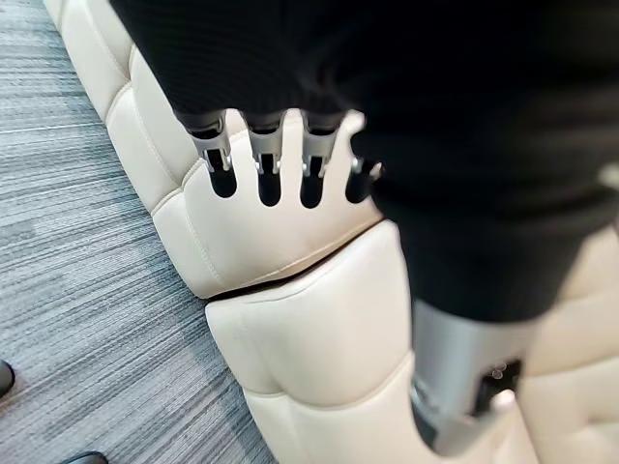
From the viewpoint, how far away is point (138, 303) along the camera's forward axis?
62.3cm

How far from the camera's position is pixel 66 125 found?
0.605 meters

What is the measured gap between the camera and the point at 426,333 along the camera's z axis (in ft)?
0.218

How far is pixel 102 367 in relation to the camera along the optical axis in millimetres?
559

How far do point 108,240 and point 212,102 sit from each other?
662 millimetres

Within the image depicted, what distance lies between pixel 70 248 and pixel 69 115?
28.0 centimetres

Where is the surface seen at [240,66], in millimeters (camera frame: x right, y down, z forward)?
(-16, -39, 64)

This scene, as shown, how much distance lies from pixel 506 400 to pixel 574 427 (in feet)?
3.798

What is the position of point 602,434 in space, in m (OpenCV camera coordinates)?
(0.824, 0.529, 0.837)

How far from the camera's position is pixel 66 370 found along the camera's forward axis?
0.524 m

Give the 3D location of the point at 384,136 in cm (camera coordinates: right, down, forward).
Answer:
(1.3, -2.2, 5.7)

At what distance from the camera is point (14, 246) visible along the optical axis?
1.689 feet

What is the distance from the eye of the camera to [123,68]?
481 millimetres

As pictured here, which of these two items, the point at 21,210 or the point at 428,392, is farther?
the point at 21,210

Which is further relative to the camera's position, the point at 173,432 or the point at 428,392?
the point at 173,432

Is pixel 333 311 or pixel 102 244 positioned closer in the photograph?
pixel 333 311

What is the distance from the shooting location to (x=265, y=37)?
5.7cm

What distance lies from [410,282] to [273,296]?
0.413m

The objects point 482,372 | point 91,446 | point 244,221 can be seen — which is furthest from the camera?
point 91,446

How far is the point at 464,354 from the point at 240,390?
0.768 meters

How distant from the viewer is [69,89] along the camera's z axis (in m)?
0.623

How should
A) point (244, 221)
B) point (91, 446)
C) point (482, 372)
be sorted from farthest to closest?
point (91, 446), point (244, 221), point (482, 372)

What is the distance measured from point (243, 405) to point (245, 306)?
1.153 ft
